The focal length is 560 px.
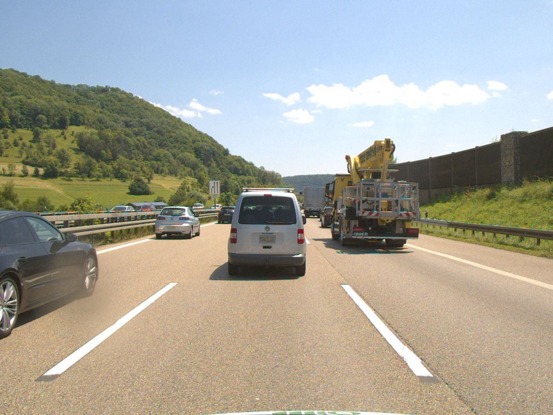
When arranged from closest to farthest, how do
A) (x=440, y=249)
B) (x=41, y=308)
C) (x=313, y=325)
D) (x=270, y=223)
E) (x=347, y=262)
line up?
(x=313, y=325)
(x=41, y=308)
(x=270, y=223)
(x=347, y=262)
(x=440, y=249)

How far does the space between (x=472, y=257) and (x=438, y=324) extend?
10.1m

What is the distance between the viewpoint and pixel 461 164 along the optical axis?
45465 millimetres

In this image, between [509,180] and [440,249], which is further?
[509,180]

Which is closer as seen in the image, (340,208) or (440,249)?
(440,249)

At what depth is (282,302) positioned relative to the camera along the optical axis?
29.2ft

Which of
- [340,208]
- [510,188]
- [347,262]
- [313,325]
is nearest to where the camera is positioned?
[313,325]

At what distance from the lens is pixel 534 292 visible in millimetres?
9892

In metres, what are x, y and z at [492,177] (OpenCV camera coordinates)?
(15.52, -2.08, 39.86)

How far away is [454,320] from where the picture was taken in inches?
294

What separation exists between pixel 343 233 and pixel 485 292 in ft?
39.1

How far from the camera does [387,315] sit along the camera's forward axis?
774 centimetres

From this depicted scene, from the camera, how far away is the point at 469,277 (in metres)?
12.1

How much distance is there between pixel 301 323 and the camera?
7264mm

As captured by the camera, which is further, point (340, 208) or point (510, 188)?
point (510, 188)

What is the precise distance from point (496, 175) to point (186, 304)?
35086mm

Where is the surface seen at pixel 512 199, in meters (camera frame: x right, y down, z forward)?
(13.59, -0.43, 31.95)

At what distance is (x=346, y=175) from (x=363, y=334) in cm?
2011

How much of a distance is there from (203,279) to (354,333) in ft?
17.9

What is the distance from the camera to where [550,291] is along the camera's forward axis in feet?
32.9

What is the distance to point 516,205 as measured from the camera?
30.5 metres

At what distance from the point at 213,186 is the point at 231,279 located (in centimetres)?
5413

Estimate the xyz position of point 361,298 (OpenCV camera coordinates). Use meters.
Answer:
(1.44, 1.48, 9.44)
